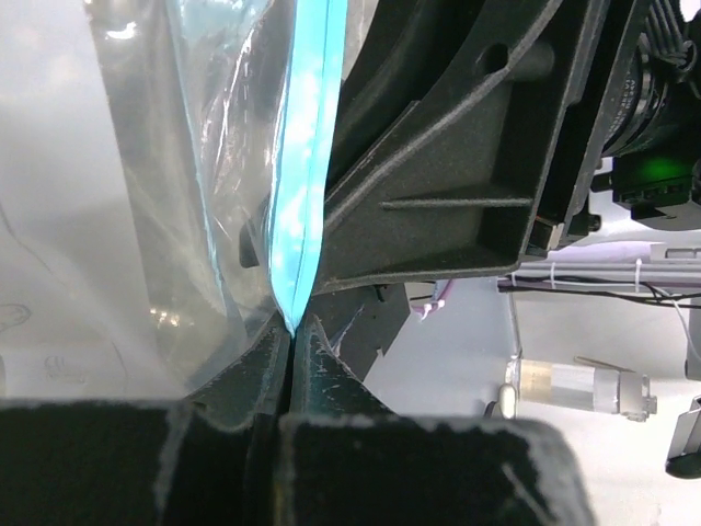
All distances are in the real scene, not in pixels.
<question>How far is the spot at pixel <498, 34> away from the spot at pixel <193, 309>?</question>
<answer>18 centimeters or so.</answer>
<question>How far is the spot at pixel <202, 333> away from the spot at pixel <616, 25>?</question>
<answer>21 centimeters or so.</answer>
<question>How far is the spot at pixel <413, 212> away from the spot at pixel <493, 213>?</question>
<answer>3 centimeters or so.</answer>
